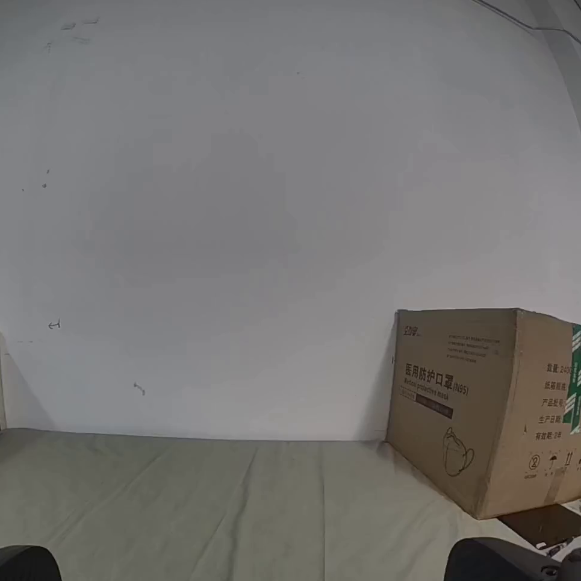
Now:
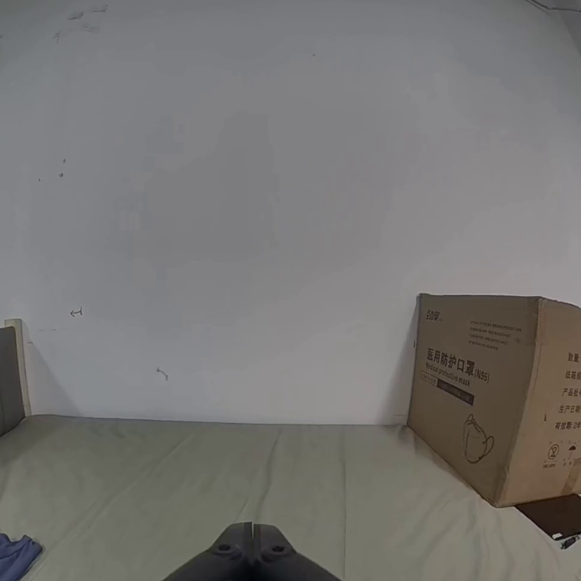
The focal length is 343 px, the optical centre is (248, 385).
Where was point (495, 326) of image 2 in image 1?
[474, 339]
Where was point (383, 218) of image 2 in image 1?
[362, 234]
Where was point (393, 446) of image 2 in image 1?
[372, 461]
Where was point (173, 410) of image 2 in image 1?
[150, 426]
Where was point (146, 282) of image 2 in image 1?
[125, 296]
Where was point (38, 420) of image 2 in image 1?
[14, 433]
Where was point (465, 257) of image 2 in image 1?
[443, 273]
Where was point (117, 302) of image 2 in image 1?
[95, 315]
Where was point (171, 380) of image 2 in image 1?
[148, 395]
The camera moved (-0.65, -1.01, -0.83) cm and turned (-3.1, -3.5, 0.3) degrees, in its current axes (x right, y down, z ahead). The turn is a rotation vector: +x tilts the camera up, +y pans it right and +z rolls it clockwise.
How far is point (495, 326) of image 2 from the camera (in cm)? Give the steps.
Match in image 1: (474, 339)
Lens distortion: too large to triangulate
Depth ~ 70.3 cm
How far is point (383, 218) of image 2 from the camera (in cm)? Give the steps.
Match in image 1: (362, 234)
Lens distortion: too large to triangulate
Depth ~ 106.5 cm
